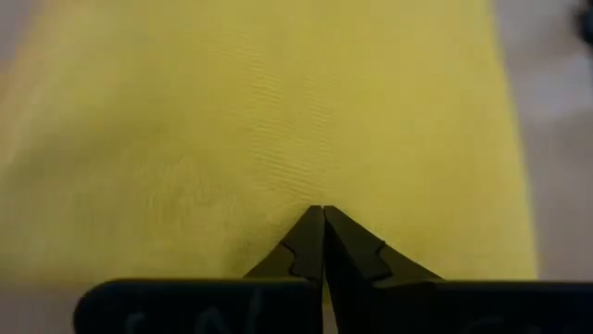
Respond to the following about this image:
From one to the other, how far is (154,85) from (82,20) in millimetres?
28

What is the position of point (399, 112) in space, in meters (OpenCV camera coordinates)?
(0.045, -0.026, 0.134)

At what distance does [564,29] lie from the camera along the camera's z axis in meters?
0.229

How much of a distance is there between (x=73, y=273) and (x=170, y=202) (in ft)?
0.107

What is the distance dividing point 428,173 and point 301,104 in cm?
6.4

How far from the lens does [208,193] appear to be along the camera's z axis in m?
0.102

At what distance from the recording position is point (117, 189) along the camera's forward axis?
0.312 feet

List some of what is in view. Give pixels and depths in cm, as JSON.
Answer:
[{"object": "yellow cloth", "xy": [306, 181], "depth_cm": 11.1}]

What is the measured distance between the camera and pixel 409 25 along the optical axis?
15.0 centimetres

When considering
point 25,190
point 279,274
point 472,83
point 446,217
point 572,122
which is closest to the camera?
point 279,274

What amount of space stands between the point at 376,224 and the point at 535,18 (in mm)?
215

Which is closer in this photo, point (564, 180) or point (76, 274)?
point (76, 274)

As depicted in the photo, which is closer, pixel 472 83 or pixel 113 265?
pixel 113 265

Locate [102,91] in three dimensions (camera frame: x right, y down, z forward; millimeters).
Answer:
(-63, -26, 96)

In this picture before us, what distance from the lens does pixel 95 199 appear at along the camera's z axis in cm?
9.3

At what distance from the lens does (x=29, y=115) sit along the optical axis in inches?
3.46

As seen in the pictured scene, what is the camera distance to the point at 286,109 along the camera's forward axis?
0.380 ft

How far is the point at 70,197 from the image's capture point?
0.090 meters
